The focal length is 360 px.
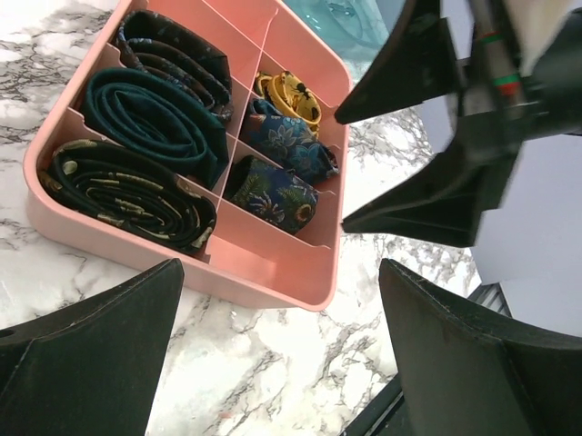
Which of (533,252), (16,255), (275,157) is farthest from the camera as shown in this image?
(533,252)

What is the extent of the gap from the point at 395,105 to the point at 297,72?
8.64 inches

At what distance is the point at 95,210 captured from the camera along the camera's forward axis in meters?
0.207

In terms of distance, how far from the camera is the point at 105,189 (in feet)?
0.789

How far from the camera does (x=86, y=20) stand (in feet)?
1.024

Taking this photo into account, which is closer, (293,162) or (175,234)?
(175,234)

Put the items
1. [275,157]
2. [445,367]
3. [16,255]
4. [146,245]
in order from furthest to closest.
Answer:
1. [275,157]
2. [16,255]
3. [146,245]
4. [445,367]

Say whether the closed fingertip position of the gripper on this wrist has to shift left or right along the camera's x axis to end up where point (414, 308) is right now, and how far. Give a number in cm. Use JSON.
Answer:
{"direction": "right", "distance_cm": 4.3}

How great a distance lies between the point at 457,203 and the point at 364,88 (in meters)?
0.110

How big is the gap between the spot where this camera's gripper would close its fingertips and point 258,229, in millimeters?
164

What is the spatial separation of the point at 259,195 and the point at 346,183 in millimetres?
250

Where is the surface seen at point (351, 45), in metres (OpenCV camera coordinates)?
(0.091, -0.278, 0.556)

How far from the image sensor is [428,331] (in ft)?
0.314

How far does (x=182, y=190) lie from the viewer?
249mm

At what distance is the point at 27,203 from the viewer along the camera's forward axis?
24.7 cm

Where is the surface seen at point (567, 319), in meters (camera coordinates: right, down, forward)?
(0.552, 0.195, 0.708)

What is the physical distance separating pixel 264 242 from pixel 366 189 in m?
0.259

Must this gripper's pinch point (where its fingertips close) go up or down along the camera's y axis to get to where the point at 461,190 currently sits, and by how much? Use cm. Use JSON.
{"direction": "up", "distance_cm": 3.4}

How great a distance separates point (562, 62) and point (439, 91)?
0.099 metres

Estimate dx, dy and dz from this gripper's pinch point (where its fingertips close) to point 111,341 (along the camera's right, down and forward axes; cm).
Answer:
(-4.2, 1.3, -5.6)

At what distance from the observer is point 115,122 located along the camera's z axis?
0.229m

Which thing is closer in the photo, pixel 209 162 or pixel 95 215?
pixel 95 215

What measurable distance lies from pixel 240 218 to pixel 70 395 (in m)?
0.226

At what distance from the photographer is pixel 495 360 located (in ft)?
0.210

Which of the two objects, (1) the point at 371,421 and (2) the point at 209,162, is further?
(1) the point at 371,421

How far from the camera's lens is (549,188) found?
26.56 inches

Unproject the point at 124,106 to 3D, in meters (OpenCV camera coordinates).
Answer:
(-0.116, -0.079, 0.242)
